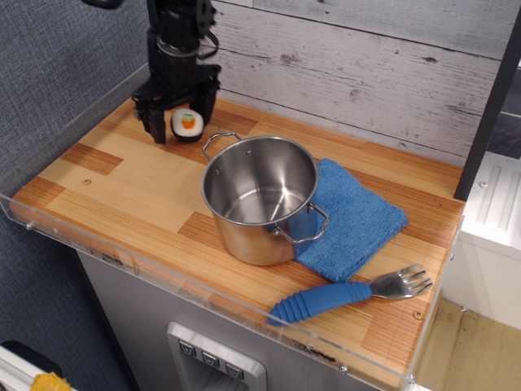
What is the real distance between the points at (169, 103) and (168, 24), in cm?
8.7
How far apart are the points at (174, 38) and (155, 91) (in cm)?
5.8
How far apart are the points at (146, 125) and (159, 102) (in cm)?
3.9
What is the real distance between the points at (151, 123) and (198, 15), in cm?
12.2
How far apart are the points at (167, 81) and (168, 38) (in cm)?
4.8
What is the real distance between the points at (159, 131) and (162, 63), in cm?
6.9
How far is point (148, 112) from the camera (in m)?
0.489
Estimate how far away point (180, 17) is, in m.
0.431
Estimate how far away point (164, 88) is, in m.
0.487
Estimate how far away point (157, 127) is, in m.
0.503
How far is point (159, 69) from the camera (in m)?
0.489
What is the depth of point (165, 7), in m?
0.435
